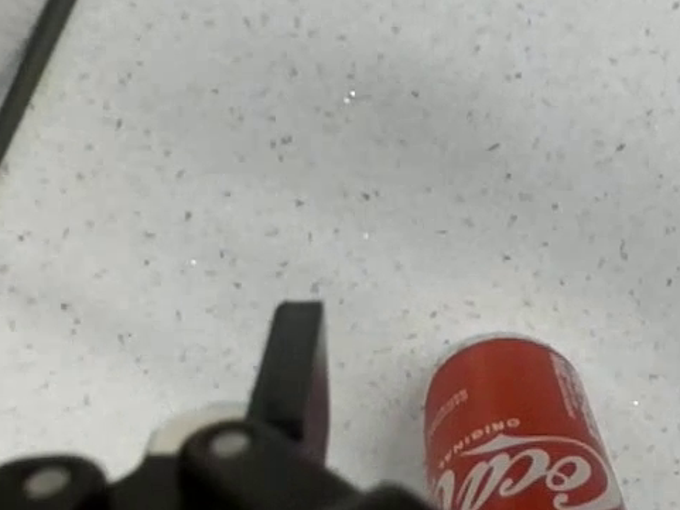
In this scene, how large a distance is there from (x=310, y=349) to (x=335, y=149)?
0.191 metres

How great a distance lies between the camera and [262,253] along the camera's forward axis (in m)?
0.339

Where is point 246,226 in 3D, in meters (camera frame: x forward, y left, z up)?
(0.336, 0.030, 0.009)

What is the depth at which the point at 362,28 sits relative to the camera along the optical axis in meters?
0.313

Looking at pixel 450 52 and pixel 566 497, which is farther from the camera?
pixel 450 52

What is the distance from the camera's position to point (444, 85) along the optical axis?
1.051 ft

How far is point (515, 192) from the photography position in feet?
1.094

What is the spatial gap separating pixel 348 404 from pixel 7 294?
0.118 metres

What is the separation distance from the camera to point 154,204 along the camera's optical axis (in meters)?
0.332

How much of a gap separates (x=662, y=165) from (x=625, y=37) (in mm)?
44

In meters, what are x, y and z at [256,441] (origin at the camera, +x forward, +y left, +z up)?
(0.118, 0.009, -0.021)

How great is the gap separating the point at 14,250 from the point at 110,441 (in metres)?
0.076

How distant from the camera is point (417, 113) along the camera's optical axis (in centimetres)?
32.4

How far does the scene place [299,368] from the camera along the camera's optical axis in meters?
0.136

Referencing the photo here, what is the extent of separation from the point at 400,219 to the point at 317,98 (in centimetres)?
4.8

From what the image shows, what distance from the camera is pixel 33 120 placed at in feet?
1.050

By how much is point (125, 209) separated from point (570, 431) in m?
0.153

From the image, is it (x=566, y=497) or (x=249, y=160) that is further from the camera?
(x=249, y=160)

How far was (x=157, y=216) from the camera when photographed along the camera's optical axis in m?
0.334

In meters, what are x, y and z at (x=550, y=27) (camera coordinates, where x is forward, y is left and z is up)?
(0.314, -0.065, 0.070)
